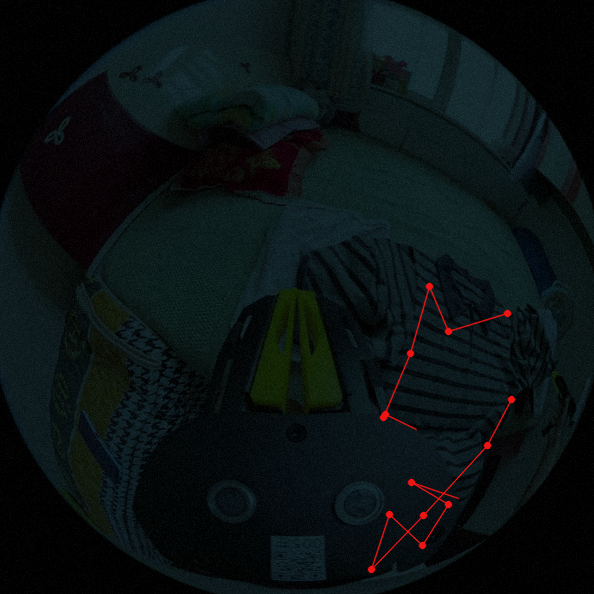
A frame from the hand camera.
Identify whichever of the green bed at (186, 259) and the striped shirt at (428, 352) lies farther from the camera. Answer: The green bed.
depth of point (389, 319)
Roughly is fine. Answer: 26 centimetres.
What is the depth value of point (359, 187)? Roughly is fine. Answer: 49 centimetres.
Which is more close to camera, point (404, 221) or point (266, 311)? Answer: Point (266, 311).
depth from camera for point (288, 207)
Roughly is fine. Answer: 36 centimetres.
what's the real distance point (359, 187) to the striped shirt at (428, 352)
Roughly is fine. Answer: 53 centimetres.
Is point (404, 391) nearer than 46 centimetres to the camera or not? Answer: Yep.
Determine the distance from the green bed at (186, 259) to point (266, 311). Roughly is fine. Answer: 33 centimetres.
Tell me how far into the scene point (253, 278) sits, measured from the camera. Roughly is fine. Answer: 31 centimetres.
